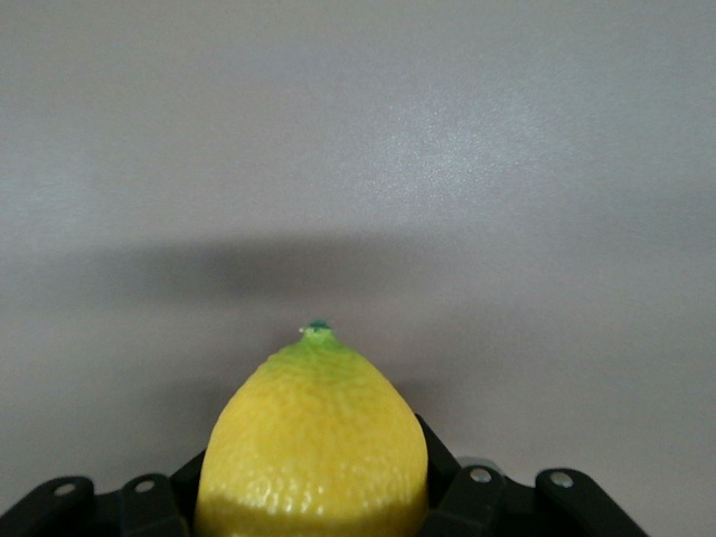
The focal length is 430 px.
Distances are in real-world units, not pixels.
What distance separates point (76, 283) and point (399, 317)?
5.91 inches

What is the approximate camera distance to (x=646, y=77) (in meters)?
0.182

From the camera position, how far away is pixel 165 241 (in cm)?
19.5

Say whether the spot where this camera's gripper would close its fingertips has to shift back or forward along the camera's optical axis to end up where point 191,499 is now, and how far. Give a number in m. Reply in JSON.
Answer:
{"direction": "back", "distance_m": 0.057}

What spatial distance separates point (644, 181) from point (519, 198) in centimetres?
5.5

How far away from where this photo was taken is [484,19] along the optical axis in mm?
180

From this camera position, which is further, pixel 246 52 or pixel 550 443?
pixel 550 443

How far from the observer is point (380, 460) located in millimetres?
98

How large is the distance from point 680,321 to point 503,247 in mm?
89

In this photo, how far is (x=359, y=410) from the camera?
0.339 ft

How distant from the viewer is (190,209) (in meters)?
0.193

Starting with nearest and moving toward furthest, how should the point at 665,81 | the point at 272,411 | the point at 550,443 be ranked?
the point at 272,411 < the point at 665,81 < the point at 550,443

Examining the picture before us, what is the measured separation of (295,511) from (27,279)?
185 millimetres

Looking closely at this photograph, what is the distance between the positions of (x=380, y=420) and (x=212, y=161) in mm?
139

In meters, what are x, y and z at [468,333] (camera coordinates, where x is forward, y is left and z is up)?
(0.198, -0.049, -0.029)

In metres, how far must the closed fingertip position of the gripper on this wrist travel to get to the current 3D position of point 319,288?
0.062

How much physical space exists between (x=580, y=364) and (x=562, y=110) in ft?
0.374

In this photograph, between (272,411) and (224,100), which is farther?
(224,100)

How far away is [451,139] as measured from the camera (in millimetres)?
187

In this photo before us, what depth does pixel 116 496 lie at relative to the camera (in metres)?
0.103

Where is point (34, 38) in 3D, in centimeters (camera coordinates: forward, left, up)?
(18.5, 14.0, 10.0)

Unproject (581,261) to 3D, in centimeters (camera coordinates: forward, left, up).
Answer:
(19.3, -9.9, 0.4)

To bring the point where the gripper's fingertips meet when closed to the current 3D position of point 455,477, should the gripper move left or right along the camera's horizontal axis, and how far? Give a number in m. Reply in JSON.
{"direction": "right", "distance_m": 0.035}

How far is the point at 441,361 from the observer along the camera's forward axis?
200mm

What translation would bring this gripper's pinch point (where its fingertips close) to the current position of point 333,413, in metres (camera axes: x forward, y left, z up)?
(-0.064, -0.005, 0.027)

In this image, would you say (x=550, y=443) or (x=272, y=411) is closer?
(x=272, y=411)

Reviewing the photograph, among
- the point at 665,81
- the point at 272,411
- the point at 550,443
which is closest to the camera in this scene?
the point at 272,411
